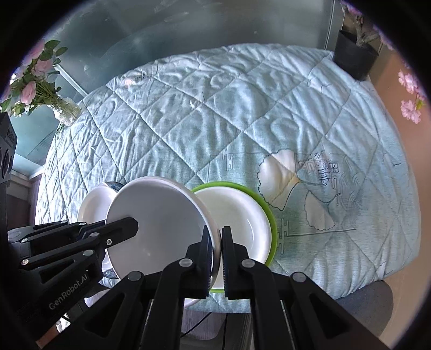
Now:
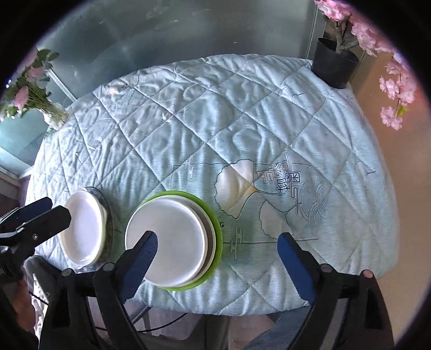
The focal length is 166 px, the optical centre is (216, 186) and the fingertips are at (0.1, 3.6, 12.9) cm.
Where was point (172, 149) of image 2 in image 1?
[206, 138]
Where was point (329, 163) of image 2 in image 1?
[361, 154]
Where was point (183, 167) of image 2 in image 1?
[220, 157]
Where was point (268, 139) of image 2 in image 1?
[305, 129]
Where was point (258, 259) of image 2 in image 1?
[303, 252]
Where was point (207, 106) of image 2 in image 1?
[238, 94]
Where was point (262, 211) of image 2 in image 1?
[307, 202]
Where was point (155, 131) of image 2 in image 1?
[184, 120]
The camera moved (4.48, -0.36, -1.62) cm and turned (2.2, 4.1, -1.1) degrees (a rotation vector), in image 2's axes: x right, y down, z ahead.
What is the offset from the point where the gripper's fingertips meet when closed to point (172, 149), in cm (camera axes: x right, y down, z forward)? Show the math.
Same point in image 1: (206, 138)
Lens distortion: too large to triangulate
Estimated depth ≈ 28.3 cm
Right of the camera ≈ -7.9 cm
Down from the camera ≈ -6.5 cm
Offset = (right, down, depth) − fingertips = (-7.9, -6.5, 28.3) − (0.1, 3.6, 12.9) = (-8.0, -10.1, 15.4) cm
If I closed now, would that point be between the fingertips? no
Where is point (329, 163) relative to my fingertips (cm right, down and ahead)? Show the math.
Same point in image 1: (361, 154)
Lens distortion: too large to triangulate
Estimated depth ≈ 24.1 cm
Right of the camera ≈ 19.9 cm
Down from the camera ≈ -4.0 cm
Offset = (right, down, depth) − fingertips = (19.9, -4.0, 24.1) − (0.1, 3.6, 12.9) = (19.8, -7.6, 11.2) cm
If I closed now, would that point be between the fingertips? no
